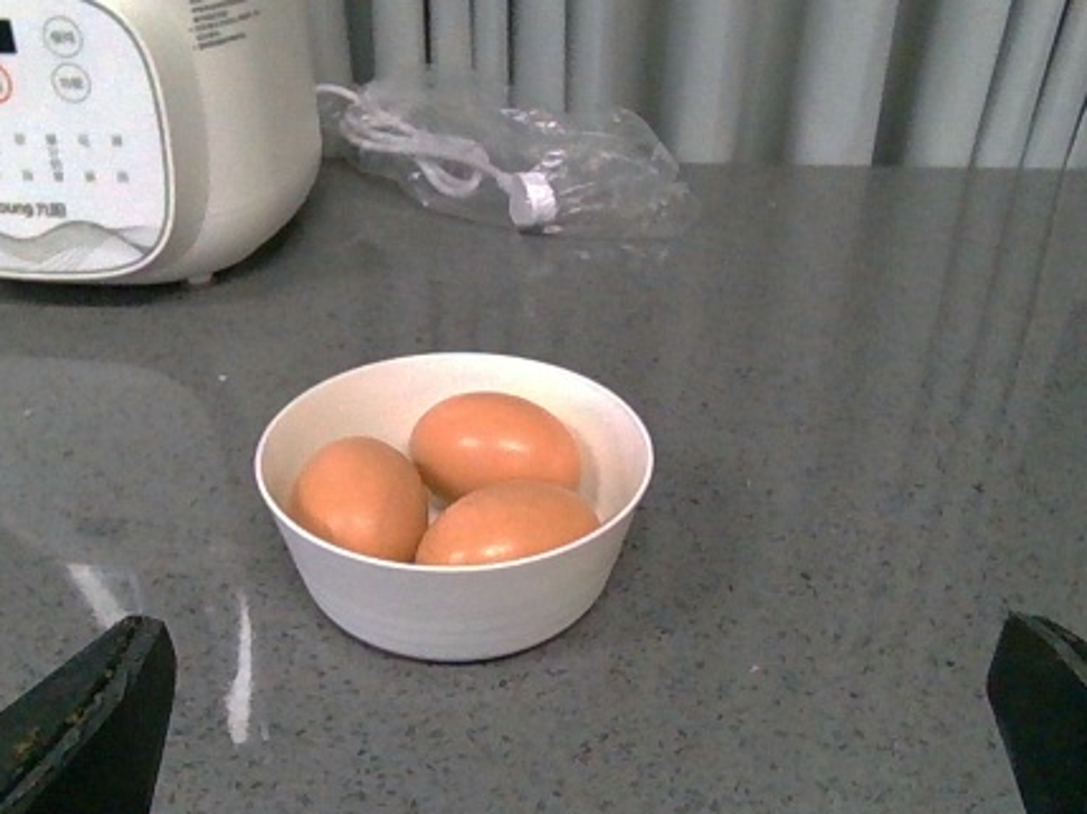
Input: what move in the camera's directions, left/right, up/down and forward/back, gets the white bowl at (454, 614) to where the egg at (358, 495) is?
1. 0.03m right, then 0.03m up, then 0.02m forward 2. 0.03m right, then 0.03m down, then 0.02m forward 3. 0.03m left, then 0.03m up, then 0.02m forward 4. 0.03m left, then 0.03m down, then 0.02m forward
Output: 3.
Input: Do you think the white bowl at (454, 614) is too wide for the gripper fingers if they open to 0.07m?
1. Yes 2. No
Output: 1.
